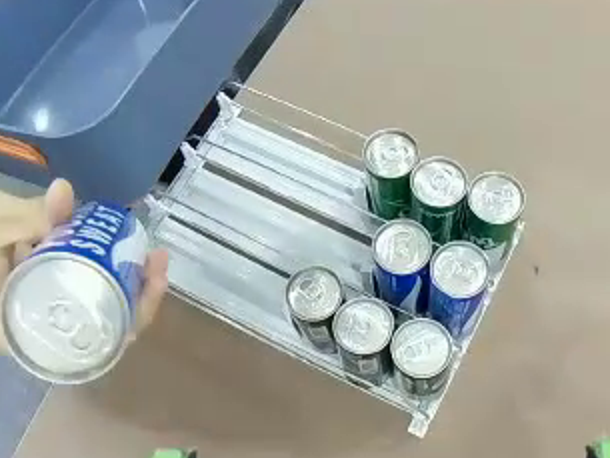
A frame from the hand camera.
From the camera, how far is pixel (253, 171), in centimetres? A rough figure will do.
Depth: 81 centimetres.
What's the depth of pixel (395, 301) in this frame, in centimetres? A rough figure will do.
Maybe 67 centimetres.
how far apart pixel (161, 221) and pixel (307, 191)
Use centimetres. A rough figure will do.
~17 centimetres
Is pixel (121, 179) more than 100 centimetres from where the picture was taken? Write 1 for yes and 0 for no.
0
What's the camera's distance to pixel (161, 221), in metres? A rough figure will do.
I'd say 0.80 metres.
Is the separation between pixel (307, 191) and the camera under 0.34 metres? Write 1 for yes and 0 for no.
0
